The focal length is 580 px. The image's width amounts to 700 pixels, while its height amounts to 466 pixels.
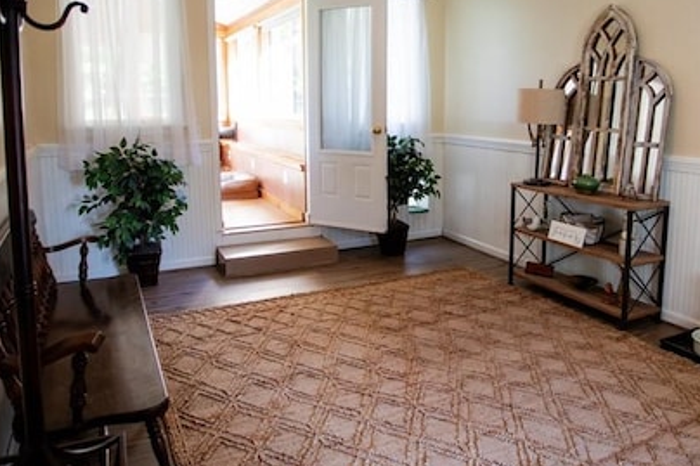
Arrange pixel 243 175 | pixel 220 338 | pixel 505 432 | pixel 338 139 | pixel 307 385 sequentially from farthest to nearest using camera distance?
pixel 243 175 → pixel 338 139 → pixel 220 338 → pixel 307 385 → pixel 505 432

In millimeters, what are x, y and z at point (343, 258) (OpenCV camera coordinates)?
(-36, 220, 5189)

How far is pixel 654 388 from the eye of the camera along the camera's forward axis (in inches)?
106

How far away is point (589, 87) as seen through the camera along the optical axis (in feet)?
12.2

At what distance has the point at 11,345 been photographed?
204 cm

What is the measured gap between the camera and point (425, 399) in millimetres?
2752

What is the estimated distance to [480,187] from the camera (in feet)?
17.0

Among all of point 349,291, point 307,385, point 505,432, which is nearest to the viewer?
point 505,432

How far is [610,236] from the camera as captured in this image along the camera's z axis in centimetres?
379

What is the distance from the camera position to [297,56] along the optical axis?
6.49 m

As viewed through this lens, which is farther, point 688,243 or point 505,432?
point 688,243

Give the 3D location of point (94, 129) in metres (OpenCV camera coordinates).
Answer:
(-1.83, -0.77, 4.46)

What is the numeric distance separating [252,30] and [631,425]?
276 inches

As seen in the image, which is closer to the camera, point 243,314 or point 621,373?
point 621,373

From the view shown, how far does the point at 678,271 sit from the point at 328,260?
274cm

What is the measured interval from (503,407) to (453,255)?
8.53 feet

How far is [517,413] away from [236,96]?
757 centimetres

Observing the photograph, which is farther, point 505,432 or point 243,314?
point 243,314

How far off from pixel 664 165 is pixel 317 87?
293cm

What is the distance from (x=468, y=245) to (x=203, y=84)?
107 inches

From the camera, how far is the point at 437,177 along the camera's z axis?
538cm

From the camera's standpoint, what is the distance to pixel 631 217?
3.18m

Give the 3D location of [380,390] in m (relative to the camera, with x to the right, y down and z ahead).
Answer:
(0.16, 0.75, 2.85)
